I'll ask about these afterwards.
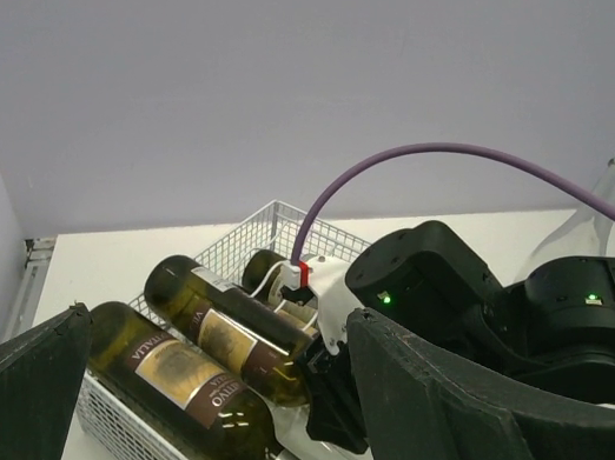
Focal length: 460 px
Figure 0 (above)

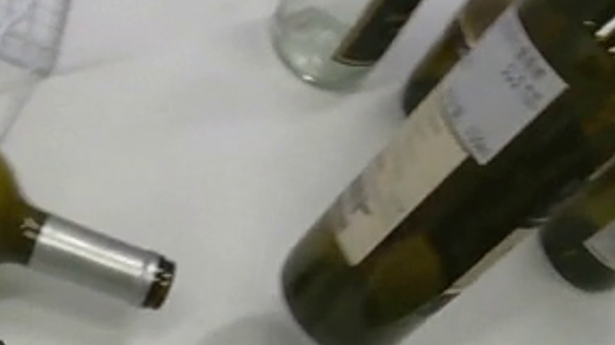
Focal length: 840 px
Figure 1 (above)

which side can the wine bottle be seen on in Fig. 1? Right.
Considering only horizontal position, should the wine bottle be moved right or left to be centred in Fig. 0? Right.
